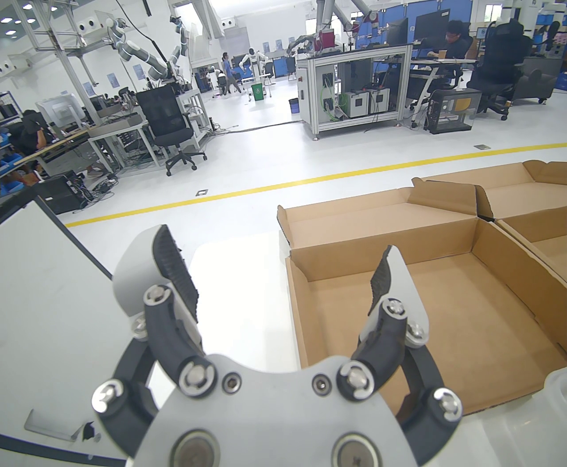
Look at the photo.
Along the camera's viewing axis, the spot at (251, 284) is 0.40 metres out.
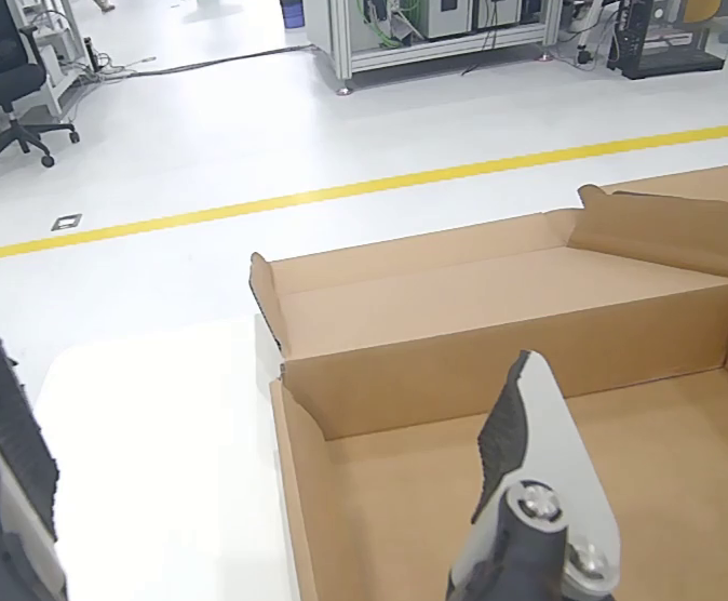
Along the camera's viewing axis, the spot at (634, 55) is 2.87 metres out.
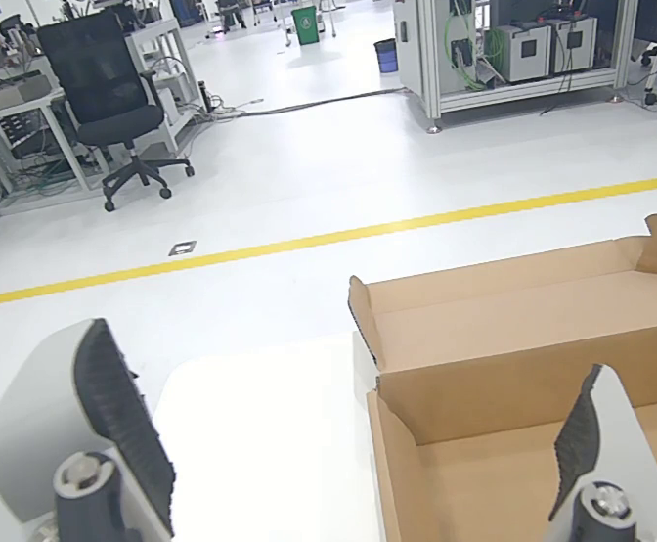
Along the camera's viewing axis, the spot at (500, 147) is 2.67 metres out.
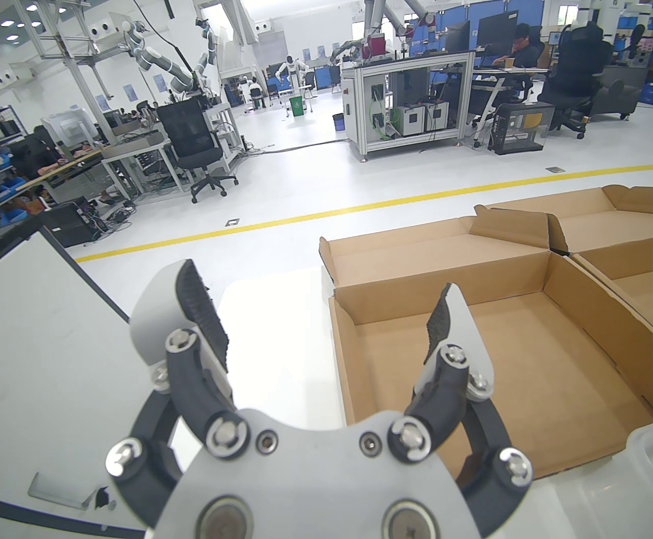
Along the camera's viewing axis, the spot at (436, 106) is 2.59 metres out.
